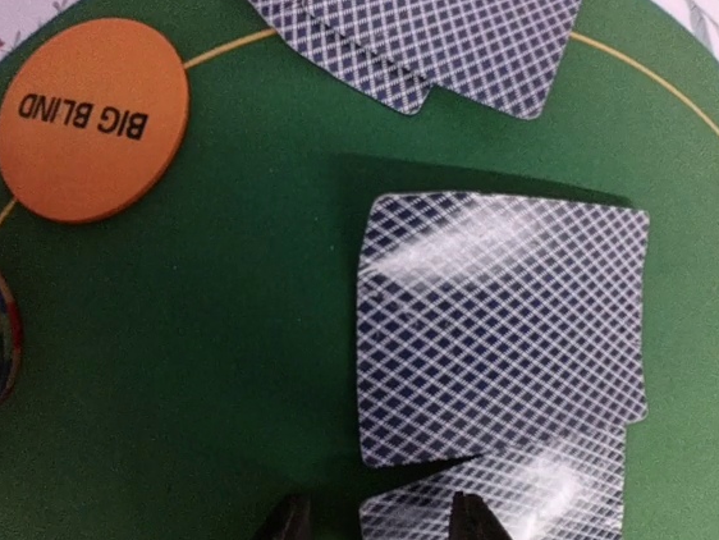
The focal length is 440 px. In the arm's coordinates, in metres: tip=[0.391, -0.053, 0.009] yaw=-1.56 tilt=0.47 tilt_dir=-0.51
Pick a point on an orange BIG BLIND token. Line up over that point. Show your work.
Orange BIG BLIND token: at (92, 120)
Where the gripper would land: (379, 506)
Gap right in the image ~ -0.064 m
Gap up in the image ~ 0.090 m
Image right, in the arm's axes = (cos(yaw), sin(yaw)) = (cos(-1.56), sin(-1.56)) = (0.011, -1.000)
Image up, in the arm's axes = (-sin(yaw), cos(yaw)) = (1.000, 0.011)
Move = gap right * image right + gap up * image up = -0.064 * (0.011, -1.000) + 0.090 * (1.000, 0.011) = (0.089, 0.065) m
New position = tip + move = (0.391, -0.053) + (0.089, 0.065) = (0.480, 0.012) m
Length of the move = sqrt(0.089**2 + 0.065**2) = 0.110 m
Lined up before moving (within 0.02 m)? 0.110 >= 0.02, so no
